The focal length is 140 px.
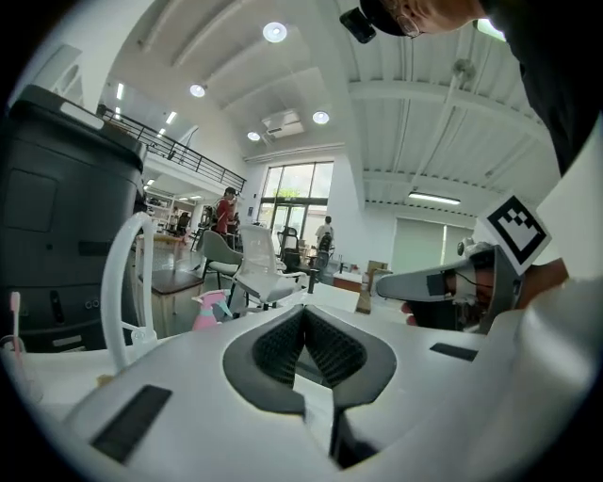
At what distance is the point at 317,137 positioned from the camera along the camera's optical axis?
16.287 feet

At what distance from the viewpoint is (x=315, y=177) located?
18.882ft

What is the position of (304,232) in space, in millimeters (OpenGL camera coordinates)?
(117, 282, -5671)

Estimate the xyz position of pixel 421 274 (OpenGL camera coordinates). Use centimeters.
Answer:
(11.7, -3.5, -11.3)

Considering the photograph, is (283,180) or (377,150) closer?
(377,150)

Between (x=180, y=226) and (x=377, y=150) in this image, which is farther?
(x=180, y=226)

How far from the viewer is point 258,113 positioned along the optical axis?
4515 millimetres

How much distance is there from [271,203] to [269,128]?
10.419 feet

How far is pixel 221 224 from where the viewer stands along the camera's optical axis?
7.526 feet

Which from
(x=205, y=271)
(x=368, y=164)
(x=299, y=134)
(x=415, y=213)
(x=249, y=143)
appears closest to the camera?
(x=205, y=271)

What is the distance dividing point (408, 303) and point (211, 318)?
418 millimetres

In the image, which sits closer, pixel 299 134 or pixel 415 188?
pixel 415 188

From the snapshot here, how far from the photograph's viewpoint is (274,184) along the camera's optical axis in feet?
21.429

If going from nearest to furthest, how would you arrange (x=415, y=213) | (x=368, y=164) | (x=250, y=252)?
(x=250, y=252) → (x=368, y=164) → (x=415, y=213)

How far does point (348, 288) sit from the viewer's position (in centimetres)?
192.3

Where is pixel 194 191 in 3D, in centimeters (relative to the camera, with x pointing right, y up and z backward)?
(-449.7, 199.9, -499.0)

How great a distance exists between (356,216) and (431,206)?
8.234 feet

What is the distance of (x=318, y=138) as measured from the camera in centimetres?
492.4

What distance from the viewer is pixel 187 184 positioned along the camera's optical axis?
14.606 ft

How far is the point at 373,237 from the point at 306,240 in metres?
2.466

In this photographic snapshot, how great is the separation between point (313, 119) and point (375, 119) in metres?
3.878

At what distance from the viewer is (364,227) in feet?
14.878

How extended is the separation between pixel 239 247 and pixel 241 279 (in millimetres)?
2715
